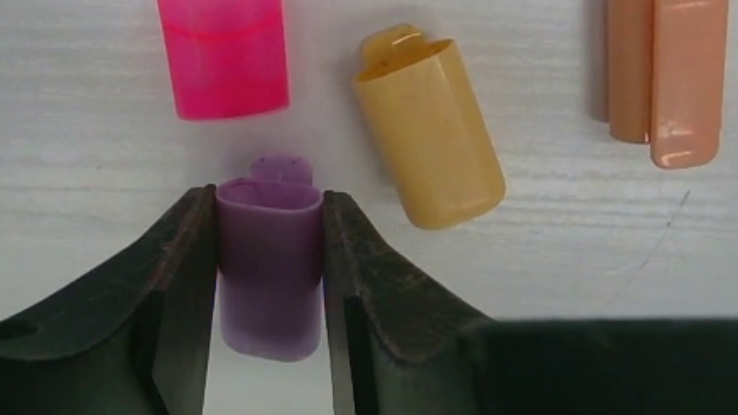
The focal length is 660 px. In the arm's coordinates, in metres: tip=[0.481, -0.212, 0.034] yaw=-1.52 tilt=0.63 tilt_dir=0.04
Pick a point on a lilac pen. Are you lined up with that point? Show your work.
Lilac pen: pixel (271, 208)
Going straight down, the gripper lands at: (270, 200)
Gap right in the image: about 0.000 m
Gap up in the image: about 0.005 m
Image right, in the arm's axes = (cos(yaw), sin(yaw)) = (cos(-1.52), sin(-1.52)) = (0.051, -0.999)
Image up, in the arm's axes = (-sin(yaw), cos(yaw)) = (0.999, 0.051)
Move = gap right * image right + gap up * image up = 0.000 * (0.051, -0.999) + 0.005 * (0.999, 0.051) = (0.005, 0.000) m
Goal = tip + move = (0.481, -0.212) + (0.005, 0.000) = (0.486, -0.212) m
Length of the move = sqrt(0.005^2 + 0.000^2) = 0.005 m
Lined up (within 0.02 m)? 0.005 < 0.02, so yes
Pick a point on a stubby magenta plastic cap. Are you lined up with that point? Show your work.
Stubby magenta plastic cap: pixel (222, 19)
Going straight down, the gripper lands at: (270, 200)
Gap right in the image: about -0.009 m
Gap up in the image: about 0.041 m
Image right, in the arm's axes = (cos(yaw), sin(yaw)) = (cos(-1.52), sin(-1.52)) = (0.051, -0.999)
Image up, in the arm's axes = (-sin(yaw), cos(yaw)) = (0.999, 0.051)
Move = gap right * image right + gap up * image up = -0.009 * (0.051, -0.999) + 0.041 * (0.999, 0.051) = (0.041, 0.011) m
Goal = tip + move = (0.481, -0.212) + (0.041, 0.011) = (0.522, -0.201) m
Length of the move = sqrt(0.041^2 + 0.011^2) = 0.042 m
Lined up (within 0.02 m)? 0.042 >= 0.02, so no
